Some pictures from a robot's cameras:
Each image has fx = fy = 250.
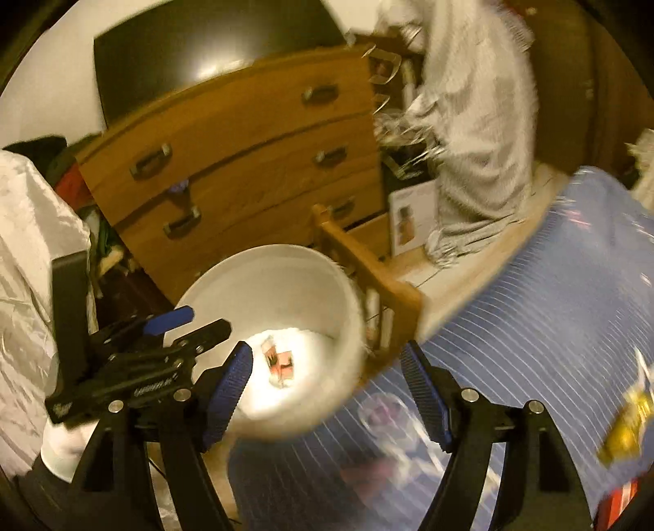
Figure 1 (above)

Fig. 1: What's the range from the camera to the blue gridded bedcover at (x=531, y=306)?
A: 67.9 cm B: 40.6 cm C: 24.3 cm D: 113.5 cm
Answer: C
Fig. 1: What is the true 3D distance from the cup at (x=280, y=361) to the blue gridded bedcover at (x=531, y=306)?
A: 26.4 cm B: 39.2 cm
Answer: B
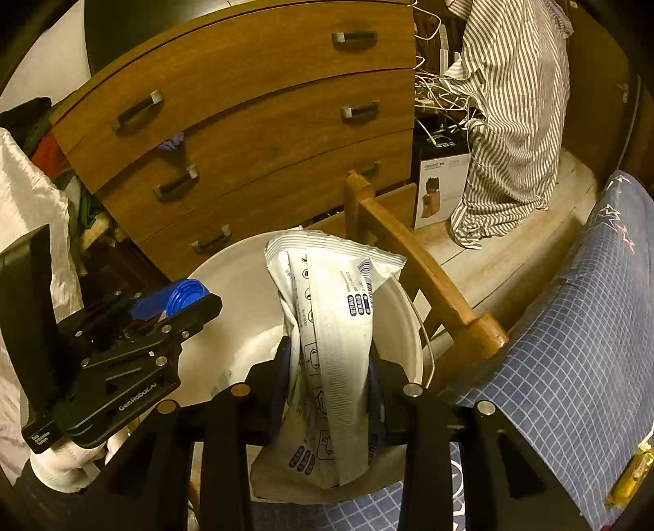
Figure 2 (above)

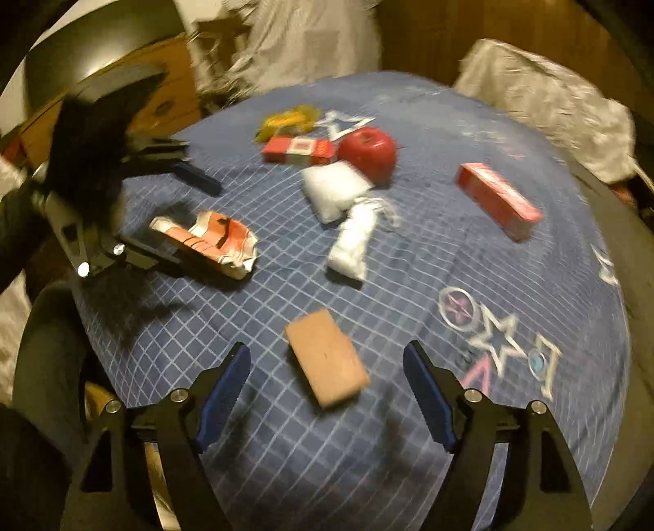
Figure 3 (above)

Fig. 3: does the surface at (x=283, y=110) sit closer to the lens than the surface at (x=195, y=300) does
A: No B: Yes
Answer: A
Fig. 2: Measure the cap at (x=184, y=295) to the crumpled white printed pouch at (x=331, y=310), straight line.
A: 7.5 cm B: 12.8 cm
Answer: B
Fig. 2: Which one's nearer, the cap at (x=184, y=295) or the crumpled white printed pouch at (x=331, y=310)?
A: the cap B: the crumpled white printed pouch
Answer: B
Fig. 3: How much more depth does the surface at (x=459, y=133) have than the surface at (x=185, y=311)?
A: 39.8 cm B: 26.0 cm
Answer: B
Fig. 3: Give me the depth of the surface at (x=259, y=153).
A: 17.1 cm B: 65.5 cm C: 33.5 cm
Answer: C
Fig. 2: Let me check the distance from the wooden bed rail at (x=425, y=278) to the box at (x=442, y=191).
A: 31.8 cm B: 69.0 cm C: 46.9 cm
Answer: B
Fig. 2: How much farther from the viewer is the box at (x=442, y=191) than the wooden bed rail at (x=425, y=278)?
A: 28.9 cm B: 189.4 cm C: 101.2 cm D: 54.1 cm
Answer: D
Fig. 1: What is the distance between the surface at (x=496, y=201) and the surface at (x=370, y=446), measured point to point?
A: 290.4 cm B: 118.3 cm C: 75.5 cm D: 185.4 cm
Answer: B
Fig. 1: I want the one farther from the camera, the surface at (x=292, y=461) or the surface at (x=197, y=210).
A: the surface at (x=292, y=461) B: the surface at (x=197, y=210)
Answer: B
